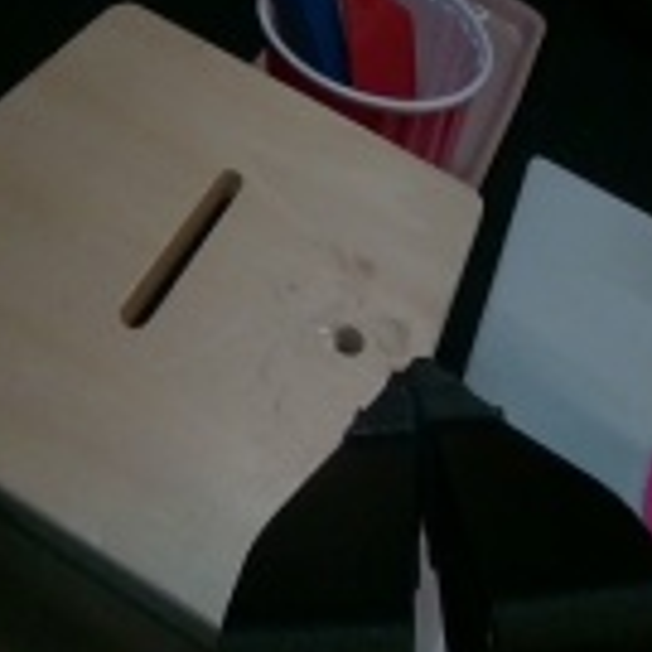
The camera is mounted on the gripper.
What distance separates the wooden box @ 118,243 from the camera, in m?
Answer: 0.220 m
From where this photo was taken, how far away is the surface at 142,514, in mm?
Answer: 177 mm
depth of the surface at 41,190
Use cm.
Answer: 22.6 cm
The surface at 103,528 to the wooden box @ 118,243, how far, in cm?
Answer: 6.9 cm
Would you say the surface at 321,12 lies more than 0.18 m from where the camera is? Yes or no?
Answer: yes
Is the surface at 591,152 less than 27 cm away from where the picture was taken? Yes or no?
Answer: no
